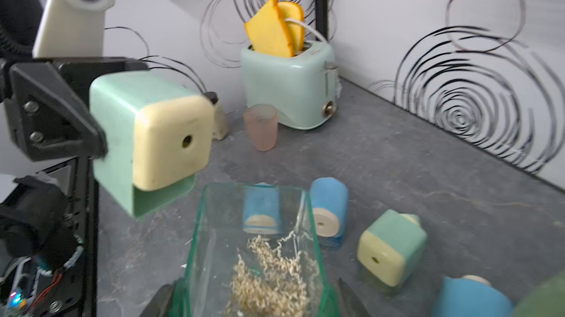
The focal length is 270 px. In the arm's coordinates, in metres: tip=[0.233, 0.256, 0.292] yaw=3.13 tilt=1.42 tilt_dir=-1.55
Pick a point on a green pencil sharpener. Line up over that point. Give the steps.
Green pencil sharpener: at (154, 120)
Going straight down, the gripper lands: below the picture
Gap right in the picture ≈ -0.049 m
Gap up in the picture ≈ 0.075 m
Picture right, in the arm's axes = (cos(yaw), sin(yaw)) = (cos(3.13), sin(3.13)) = (-1.000, 0.012)
Picture up, in the arm's axes = (-sin(yaw), cos(yaw)) = (-0.012, -1.000)
Move = gap right × picture right + gap up × picture up = -0.049 × (-1.000, 0.012) + 0.075 × (-0.012, -1.000) = (0.048, -0.076) m
New position = tip + move = (0.233, 0.256) + (0.048, -0.076) = (0.281, 0.180) m
Length of the move = √(0.048² + (-0.076)²) = 0.090 m
Lined up before the move (within 0.02 m)? 0.090 ≥ 0.02, so no
